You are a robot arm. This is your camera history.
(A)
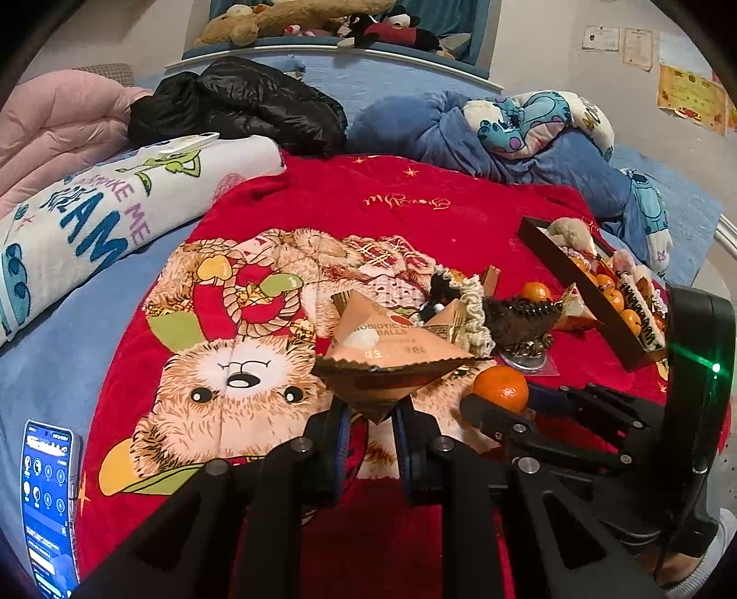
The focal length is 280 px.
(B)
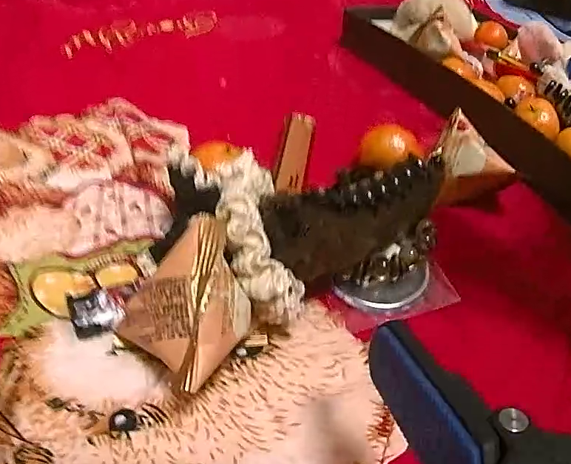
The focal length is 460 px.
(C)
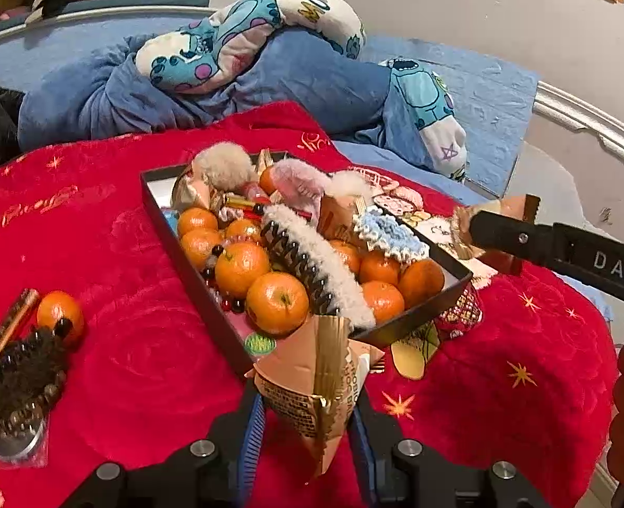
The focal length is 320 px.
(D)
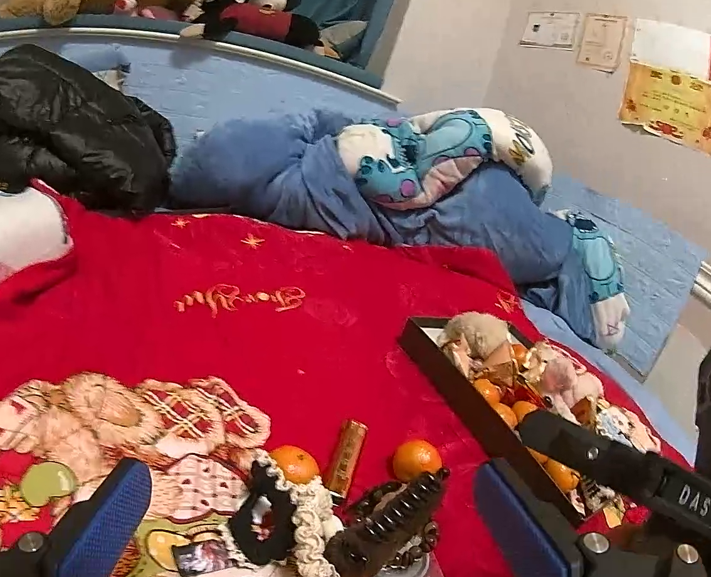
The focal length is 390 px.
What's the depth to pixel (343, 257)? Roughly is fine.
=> approximately 26in
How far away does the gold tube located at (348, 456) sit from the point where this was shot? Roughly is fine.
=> approximately 11in
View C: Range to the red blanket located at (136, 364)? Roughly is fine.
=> approximately 7in
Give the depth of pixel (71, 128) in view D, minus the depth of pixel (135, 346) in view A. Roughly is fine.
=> 13in
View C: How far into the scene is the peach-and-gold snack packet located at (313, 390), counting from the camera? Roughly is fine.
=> approximately 4in
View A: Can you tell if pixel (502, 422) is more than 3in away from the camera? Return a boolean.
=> true
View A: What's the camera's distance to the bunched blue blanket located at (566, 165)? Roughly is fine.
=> approximately 23in
